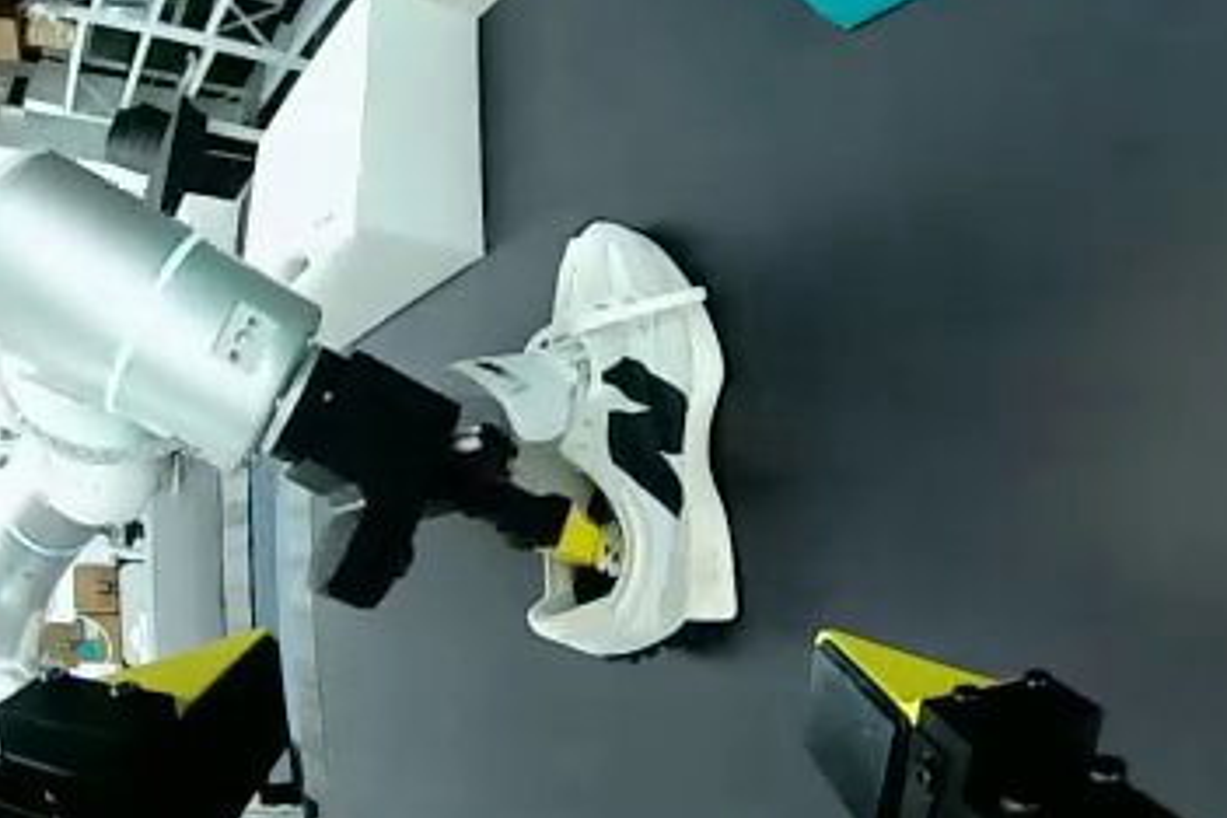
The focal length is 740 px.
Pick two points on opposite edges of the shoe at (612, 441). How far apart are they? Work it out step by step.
Actual size ≈ 25.7 cm
Edges: (562, 266), (667, 633)
Size in the image = √((667 - 562)² + (633 - 266)²) = 382 px
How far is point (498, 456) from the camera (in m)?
0.361
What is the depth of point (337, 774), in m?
0.907
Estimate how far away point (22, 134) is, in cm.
393.7
